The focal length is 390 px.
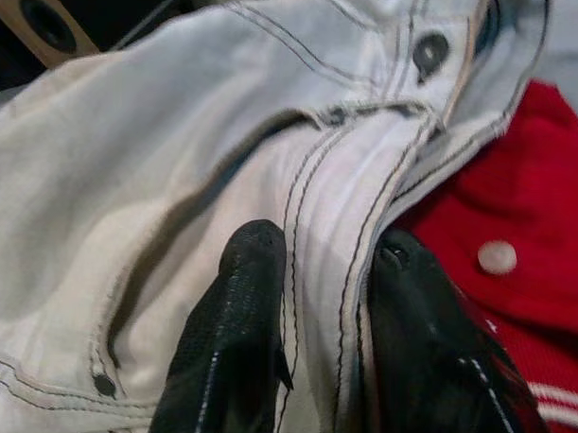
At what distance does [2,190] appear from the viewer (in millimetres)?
129

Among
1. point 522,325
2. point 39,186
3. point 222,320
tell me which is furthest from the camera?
point 39,186

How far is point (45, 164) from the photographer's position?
0.131m

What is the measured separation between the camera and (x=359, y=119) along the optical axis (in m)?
0.119

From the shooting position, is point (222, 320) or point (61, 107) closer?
point (222, 320)

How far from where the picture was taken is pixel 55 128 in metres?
0.132

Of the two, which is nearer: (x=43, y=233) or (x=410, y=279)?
(x=410, y=279)

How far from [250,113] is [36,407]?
113 mm

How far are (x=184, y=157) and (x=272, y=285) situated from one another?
0.081 m

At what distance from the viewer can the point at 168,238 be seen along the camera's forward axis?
0.403 ft

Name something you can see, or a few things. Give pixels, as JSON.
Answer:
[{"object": "red cloth", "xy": [516, 222]}]

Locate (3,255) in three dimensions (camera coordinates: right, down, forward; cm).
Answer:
(-9.5, 1.3, 12.8)

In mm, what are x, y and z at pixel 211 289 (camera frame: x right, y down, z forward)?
(-14, 14, 71)

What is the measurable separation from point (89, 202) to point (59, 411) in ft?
0.215

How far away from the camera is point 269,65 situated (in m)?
0.147

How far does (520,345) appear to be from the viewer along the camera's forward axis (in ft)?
0.301

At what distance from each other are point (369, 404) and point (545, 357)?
0.154 feet

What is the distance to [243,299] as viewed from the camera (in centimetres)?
6.6
